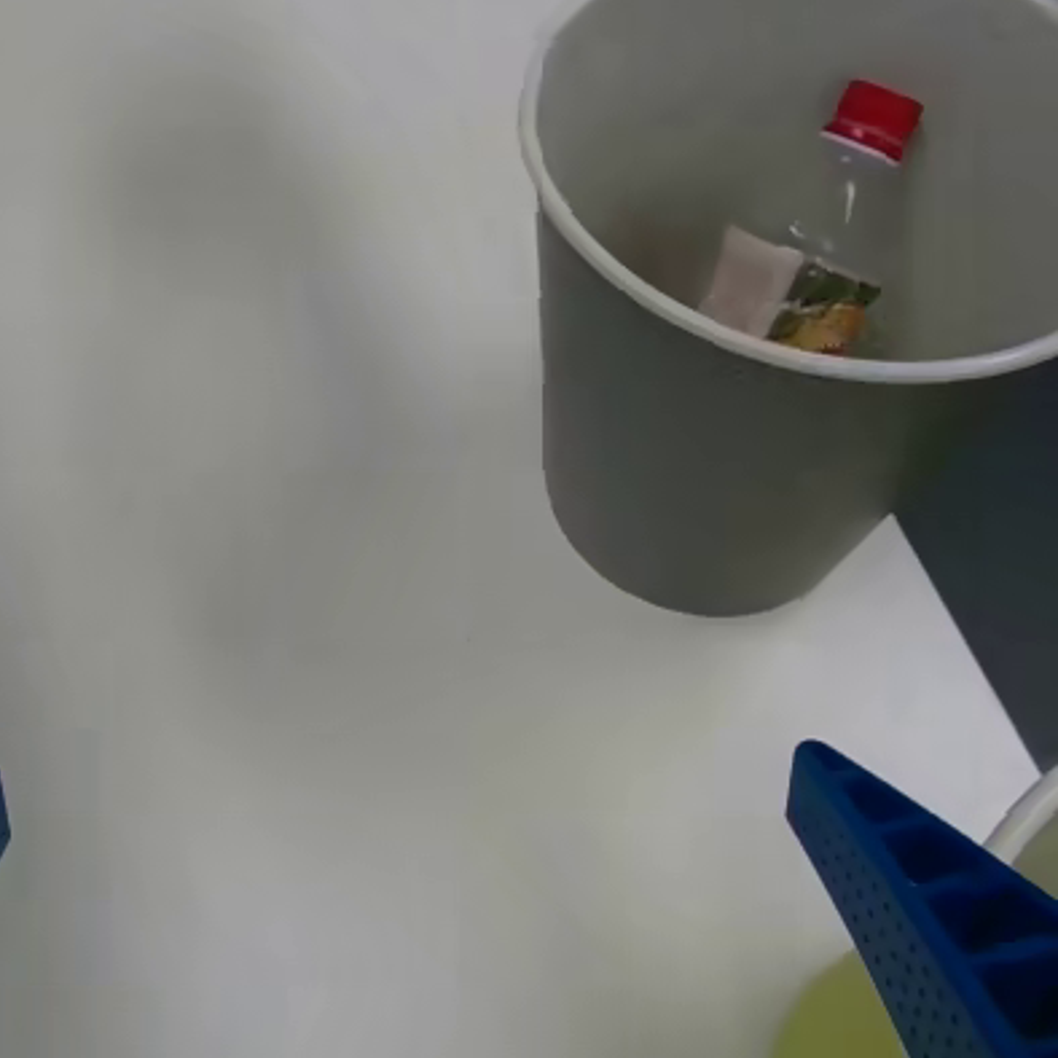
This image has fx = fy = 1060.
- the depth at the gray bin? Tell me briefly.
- The gray bin lies at roughly 380mm from the camera.
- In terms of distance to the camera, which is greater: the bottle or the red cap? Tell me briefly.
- Of the bottle and the red cap, the camera is farther from the bottle.
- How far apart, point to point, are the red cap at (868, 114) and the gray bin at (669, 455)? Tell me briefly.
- The distance from the red cap at (868, 114) to the gray bin at (669, 455) is 163mm.
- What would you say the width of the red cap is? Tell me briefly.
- Measured across, the red cap comes to 30mm.
